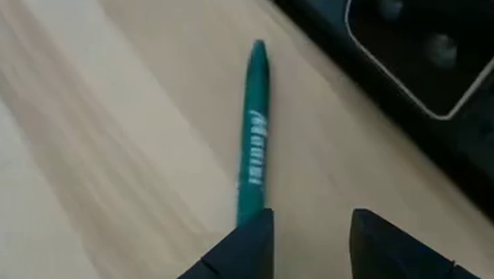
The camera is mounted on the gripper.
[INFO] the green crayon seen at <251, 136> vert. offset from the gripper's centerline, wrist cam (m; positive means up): +0.017
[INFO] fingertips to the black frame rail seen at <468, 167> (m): 0.049
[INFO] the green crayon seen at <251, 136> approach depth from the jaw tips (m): 0.027
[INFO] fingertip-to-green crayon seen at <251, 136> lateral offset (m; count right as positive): -0.018
